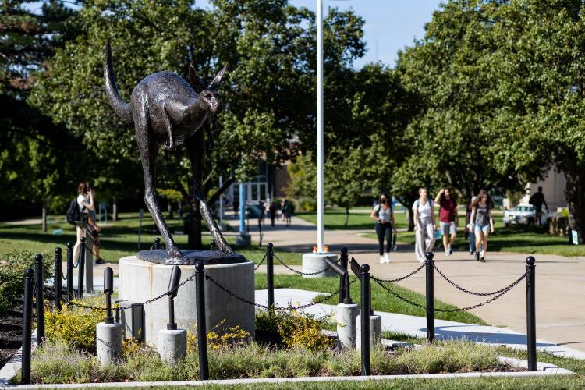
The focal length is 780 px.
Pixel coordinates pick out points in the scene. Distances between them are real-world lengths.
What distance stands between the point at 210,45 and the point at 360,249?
28.1 ft

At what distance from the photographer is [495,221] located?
5438 centimetres

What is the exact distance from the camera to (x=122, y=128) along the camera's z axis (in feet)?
81.2

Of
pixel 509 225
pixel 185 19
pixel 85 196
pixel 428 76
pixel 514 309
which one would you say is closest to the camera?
pixel 514 309

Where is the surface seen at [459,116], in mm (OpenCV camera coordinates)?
(6201, -2919, 29219)

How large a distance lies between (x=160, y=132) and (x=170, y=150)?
35 centimetres

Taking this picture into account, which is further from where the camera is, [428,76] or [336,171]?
[336,171]

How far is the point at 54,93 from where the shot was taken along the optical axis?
25391mm

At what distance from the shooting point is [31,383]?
746 centimetres

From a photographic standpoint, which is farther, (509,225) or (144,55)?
(509,225)

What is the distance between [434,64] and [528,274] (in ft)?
81.9

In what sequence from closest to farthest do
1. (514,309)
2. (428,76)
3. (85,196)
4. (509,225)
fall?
(514,309)
(85,196)
(428,76)
(509,225)

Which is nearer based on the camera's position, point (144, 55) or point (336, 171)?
point (144, 55)

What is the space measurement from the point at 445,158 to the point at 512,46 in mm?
6727

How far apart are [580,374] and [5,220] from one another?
2207 inches

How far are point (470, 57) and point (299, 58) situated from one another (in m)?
7.58

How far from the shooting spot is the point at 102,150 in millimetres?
24734

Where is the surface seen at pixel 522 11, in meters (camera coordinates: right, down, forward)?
(7.49, -5.99, 25.58)

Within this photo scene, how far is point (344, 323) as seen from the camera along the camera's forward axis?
897 centimetres

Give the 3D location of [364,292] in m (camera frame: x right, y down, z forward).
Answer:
(0.73, 0.98, 7.95)

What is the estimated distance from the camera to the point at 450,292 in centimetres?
1442

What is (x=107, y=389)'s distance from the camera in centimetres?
720

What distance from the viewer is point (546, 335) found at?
10.2 m
